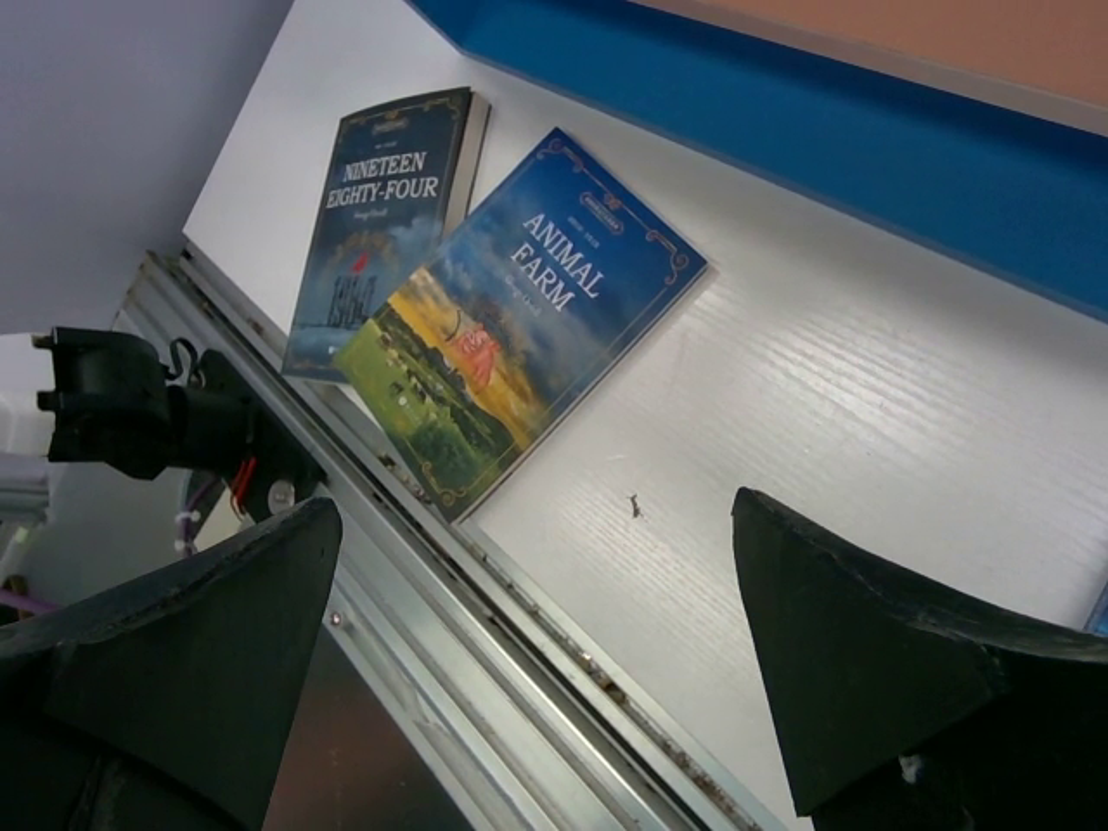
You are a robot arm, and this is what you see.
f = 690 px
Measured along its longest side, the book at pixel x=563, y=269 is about 20.4 centimetres.
